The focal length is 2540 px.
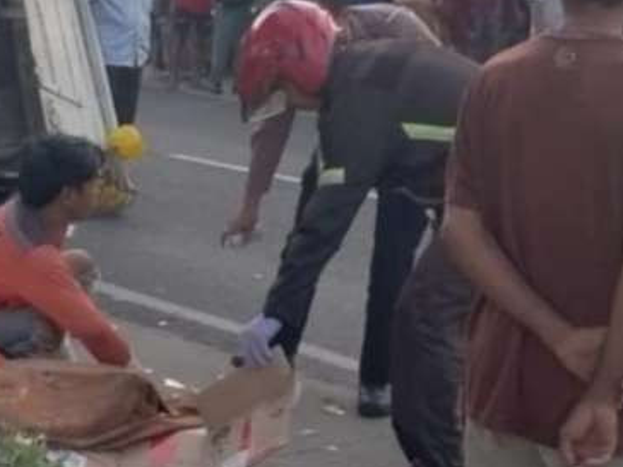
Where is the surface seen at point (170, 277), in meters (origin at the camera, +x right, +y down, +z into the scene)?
(-0.64, 0.20, 11.46)

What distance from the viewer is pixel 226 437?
5703 millimetres

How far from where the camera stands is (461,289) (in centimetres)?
696

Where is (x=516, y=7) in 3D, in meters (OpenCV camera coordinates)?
(1.71, -1.89, 21.27)

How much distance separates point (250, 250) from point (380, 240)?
15.4ft

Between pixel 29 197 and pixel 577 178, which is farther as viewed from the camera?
pixel 29 197

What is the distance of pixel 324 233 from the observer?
6.93 metres

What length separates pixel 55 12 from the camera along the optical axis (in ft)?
42.0

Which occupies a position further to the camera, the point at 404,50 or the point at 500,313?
the point at 404,50

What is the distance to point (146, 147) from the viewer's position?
17.1 metres

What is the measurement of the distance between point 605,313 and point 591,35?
1.62 ft

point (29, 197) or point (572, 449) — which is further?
point (29, 197)

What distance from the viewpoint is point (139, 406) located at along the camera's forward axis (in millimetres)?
5565

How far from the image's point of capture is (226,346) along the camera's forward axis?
32.2ft

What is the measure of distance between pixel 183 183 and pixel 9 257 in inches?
344

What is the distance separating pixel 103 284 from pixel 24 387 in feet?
18.6

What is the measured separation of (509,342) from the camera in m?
4.56

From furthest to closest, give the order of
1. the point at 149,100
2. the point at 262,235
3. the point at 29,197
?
the point at 149,100, the point at 262,235, the point at 29,197

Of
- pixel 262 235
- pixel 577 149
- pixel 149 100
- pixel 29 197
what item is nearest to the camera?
pixel 577 149

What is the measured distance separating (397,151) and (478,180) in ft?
7.72

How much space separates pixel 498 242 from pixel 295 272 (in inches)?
94.4

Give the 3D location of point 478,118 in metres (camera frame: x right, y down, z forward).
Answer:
(0.30, -0.21, 4.59)

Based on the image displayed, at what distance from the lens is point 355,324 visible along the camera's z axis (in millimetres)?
10270
